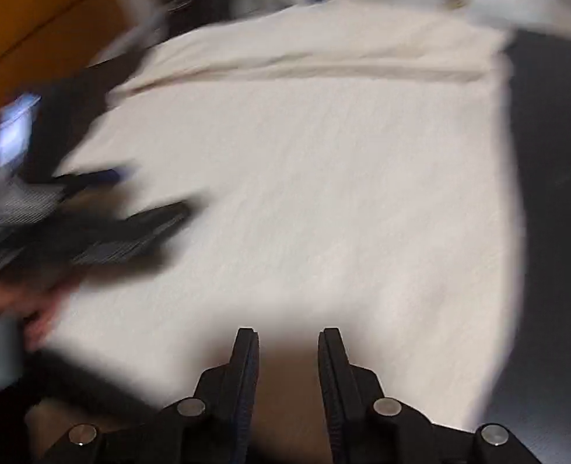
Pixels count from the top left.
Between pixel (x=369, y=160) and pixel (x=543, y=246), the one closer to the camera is pixel (x=543, y=246).
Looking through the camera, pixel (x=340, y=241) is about 191 millimetres away.
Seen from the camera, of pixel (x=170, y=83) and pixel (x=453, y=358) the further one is pixel (x=170, y=83).
